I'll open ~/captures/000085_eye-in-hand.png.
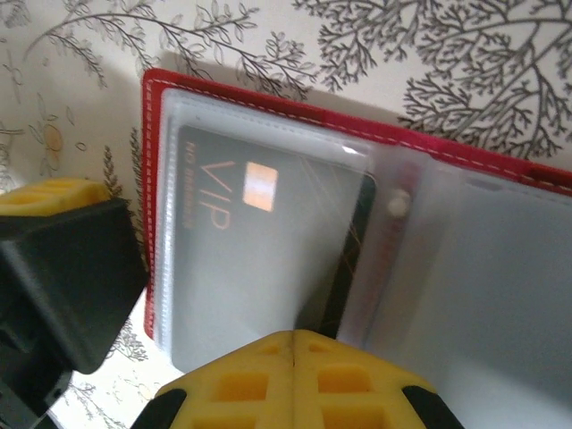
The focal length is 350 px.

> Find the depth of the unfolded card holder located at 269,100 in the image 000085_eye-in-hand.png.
9.0 centimeters
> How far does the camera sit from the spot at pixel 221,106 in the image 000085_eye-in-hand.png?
9.6 centimeters
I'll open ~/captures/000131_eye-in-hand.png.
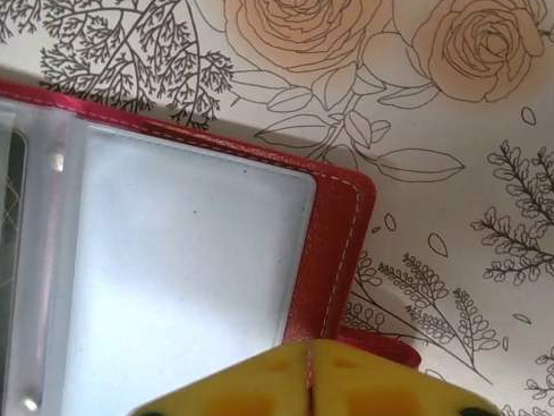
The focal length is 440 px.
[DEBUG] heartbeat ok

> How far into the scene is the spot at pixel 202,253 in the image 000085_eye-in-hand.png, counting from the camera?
11.3 centimeters
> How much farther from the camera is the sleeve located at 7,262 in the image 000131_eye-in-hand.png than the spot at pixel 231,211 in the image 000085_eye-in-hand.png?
2.1 centimeters
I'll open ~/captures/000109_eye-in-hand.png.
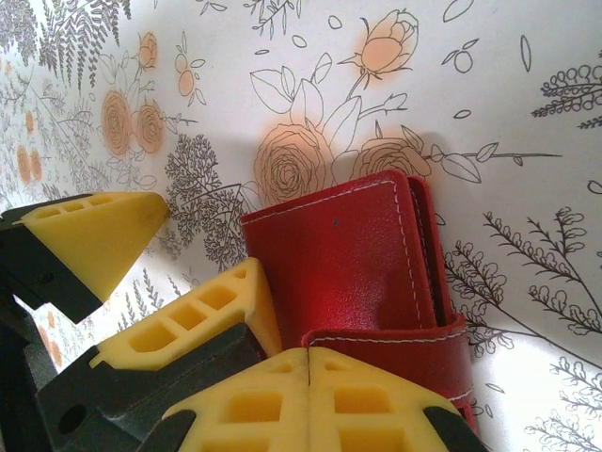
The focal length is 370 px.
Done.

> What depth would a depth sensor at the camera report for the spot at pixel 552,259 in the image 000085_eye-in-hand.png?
6.8 centimeters
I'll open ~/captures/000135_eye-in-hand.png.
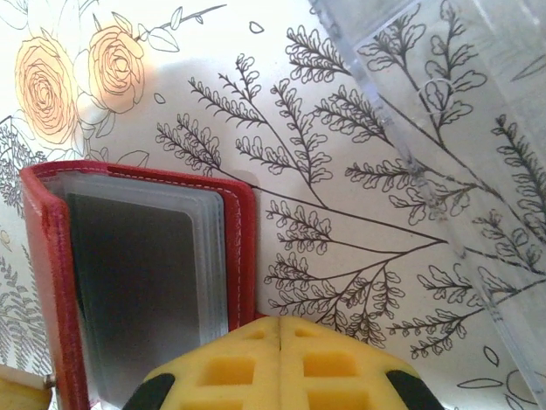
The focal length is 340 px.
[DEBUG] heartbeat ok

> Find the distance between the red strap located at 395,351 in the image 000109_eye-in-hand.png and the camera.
8.7 centimeters
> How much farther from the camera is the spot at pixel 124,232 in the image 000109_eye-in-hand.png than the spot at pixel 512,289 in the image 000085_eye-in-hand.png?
11.4 centimeters
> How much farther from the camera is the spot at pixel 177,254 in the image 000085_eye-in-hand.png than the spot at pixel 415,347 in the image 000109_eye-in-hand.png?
3.3 centimeters
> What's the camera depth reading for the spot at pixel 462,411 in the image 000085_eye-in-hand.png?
8.7 centimeters
